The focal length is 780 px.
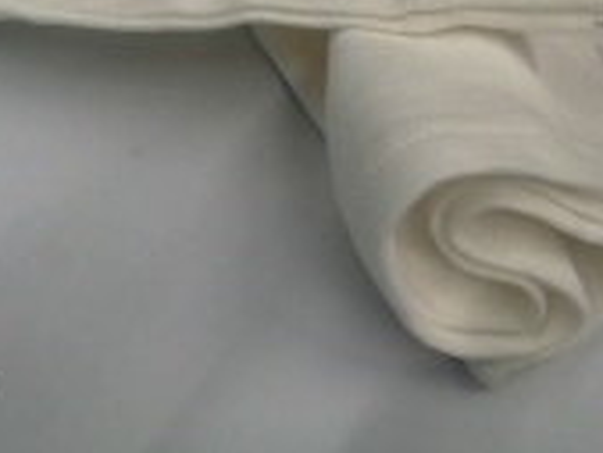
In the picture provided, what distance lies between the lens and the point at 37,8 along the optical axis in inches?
6.39

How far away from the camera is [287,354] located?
150mm

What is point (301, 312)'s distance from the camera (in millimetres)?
155

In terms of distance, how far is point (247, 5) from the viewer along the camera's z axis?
0.161 m

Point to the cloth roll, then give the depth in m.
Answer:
(504, 230), 0.144 m

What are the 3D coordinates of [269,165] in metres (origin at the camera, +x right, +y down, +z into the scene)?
(-0.007, -0.014, 0.172)

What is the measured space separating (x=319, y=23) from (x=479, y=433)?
0.087m

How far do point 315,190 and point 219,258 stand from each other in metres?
0.028

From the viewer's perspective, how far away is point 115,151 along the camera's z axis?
0.168 m

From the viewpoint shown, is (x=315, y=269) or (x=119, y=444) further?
(x=315, y=269)

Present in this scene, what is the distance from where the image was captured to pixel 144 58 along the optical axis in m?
0.183

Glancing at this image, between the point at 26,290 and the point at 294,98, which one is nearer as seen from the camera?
the point at 26,290

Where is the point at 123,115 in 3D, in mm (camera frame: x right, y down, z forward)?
(-40, -25, 173)

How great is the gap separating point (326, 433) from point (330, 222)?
4.5cm

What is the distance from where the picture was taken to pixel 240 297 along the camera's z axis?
15.5 cm

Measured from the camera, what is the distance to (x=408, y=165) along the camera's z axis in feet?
0.438

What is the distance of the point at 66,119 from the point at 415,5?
0.080 meters
